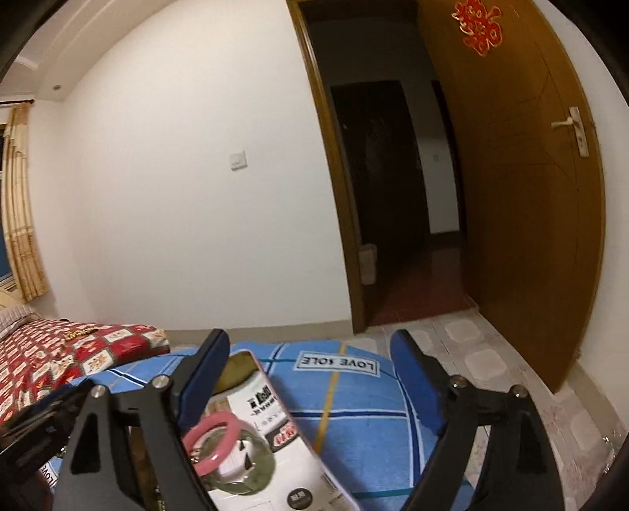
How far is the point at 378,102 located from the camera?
2205 millimetres

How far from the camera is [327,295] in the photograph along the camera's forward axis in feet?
4.308

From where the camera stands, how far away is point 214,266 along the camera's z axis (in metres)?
1.324

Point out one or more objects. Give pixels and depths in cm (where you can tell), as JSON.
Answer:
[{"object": "open wooden door", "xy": [530, 197]}, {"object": "green bangle", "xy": [256, 471]}, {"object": "dark doorway", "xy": [393, 197], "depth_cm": 255.6}, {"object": "pink bangle", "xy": [214, 440]}]

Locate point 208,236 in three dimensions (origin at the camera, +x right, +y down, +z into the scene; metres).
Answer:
(-0.549, -0.183, 1.269)

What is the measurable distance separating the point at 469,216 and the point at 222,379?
59.53 inches

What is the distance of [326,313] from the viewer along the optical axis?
4.430ft

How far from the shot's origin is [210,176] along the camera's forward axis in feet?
3.811

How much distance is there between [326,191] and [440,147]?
2.165 meters

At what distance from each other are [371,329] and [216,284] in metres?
0.952

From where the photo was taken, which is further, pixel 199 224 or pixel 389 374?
pixel 199 224

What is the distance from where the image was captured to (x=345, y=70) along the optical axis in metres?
2.106

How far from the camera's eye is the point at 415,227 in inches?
104.20

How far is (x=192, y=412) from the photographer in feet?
0.225

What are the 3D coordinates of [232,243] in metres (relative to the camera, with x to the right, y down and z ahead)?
(-0.407, -0.137, 1.268)

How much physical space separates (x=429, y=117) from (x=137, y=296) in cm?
343.7

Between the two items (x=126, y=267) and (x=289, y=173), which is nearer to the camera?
(x=289, y=173)
